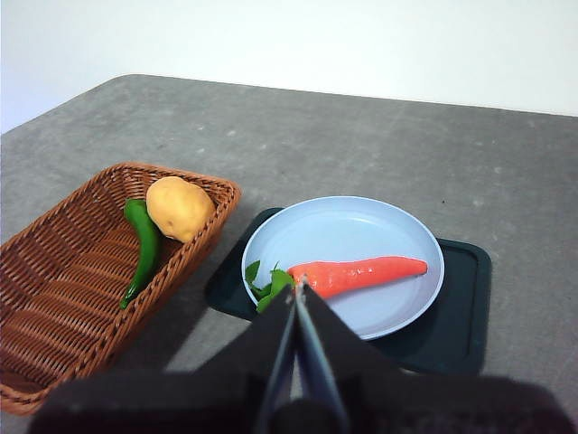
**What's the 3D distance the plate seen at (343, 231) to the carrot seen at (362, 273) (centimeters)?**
9.1 centimetres

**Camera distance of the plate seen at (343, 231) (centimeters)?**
46.2 centimetres

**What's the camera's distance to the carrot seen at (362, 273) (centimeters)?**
37.9 centimetres

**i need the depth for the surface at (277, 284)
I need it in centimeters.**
33.8 centimetres

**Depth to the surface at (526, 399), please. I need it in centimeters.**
5.4 centimetres

